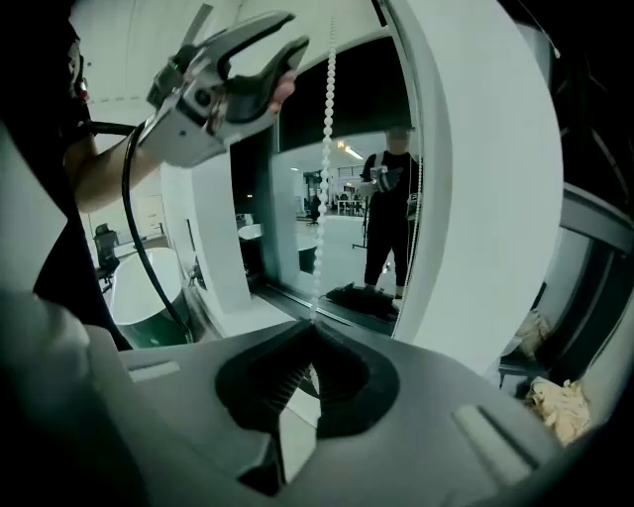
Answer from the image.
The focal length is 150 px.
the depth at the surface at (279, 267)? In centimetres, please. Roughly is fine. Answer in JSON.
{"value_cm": 95}
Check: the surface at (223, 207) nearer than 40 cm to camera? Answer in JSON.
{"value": false}
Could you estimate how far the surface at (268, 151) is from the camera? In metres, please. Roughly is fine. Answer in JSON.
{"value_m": 0.73}
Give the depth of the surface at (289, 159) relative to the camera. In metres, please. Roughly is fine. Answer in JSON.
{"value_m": 0.84}
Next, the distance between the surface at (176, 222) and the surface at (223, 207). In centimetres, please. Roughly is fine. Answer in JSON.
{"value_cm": 162}
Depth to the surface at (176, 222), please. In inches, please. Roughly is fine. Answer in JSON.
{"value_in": 58}
